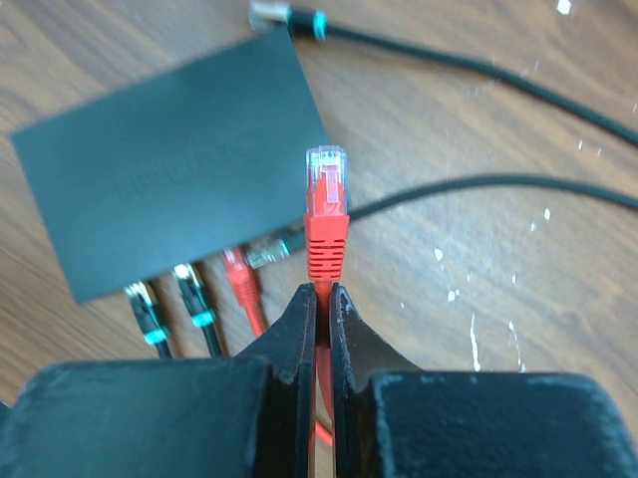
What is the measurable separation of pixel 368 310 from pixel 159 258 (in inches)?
4.74

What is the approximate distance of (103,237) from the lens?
0.683 feet

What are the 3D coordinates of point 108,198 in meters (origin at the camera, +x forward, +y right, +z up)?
(0.207, -0.117, 0.025)

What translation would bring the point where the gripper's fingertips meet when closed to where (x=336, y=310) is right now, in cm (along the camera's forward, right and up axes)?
(-3.1, 0.4, -0.2)

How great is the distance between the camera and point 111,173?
0.678 ft

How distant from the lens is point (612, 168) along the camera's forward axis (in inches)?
8.91

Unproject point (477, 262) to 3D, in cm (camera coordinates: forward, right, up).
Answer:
(23.0, 8.8, -1.0)

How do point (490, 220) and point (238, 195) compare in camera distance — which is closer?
point (238, 195)

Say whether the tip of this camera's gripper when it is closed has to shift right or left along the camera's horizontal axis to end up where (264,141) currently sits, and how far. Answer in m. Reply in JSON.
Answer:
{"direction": "left", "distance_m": 0.031}

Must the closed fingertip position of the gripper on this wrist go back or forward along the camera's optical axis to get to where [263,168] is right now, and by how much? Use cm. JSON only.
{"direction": "forward", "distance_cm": 5.6}

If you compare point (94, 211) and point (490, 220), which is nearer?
point (94, 211)

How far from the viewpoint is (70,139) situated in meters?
0.206

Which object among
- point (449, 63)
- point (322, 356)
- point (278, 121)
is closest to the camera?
point (322, 356)

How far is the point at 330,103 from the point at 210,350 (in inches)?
6.23

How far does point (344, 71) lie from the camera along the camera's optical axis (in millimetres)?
227

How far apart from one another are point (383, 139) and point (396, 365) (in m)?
0.173

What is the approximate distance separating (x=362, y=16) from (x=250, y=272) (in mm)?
161

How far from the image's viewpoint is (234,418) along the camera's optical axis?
0.032 m

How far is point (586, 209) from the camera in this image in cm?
22.8

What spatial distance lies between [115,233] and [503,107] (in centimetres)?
22.9

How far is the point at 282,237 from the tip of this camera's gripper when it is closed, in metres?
0.081

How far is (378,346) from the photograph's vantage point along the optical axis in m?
0.091

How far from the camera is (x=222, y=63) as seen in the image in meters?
0.203

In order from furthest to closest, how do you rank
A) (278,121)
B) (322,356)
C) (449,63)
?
(449,63)
(278,121)
(322,356)

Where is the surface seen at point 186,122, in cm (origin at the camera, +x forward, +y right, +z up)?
(20.5, -7.4, 6.4)

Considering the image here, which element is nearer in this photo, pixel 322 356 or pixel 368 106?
pixel 322 356

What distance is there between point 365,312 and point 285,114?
0.394 feet
